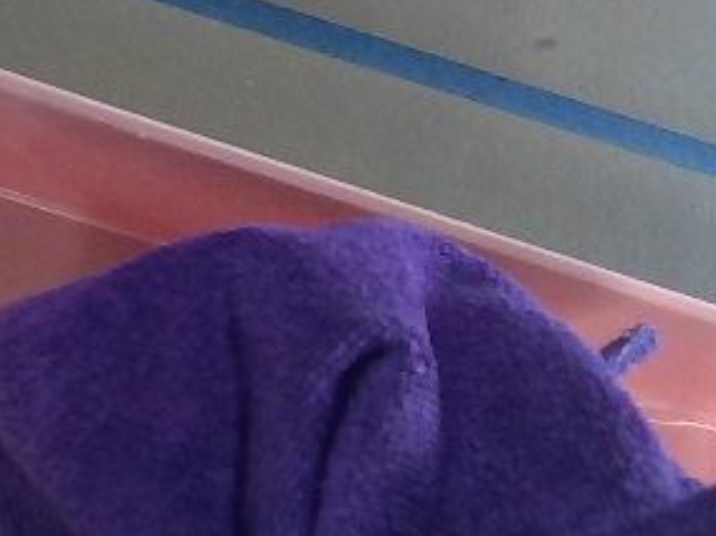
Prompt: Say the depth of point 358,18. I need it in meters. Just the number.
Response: 0.364

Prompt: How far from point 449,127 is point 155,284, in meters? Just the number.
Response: 0.245

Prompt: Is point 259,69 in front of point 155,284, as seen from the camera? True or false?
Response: False.

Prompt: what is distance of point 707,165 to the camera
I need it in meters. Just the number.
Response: 0.400

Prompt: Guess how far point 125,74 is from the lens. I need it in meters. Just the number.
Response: 0.340

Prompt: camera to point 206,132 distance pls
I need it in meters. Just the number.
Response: 0.347

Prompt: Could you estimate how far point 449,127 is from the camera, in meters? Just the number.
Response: 0.371

